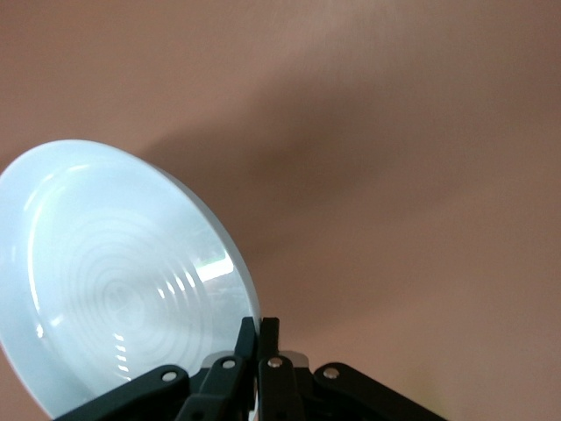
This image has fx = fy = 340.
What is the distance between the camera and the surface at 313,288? 40.4cm
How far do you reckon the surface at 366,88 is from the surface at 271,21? 10.3cm
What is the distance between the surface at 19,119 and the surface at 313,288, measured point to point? 36.6cm
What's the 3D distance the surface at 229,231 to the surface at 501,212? 29.0cm
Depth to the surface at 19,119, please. 34.9cm
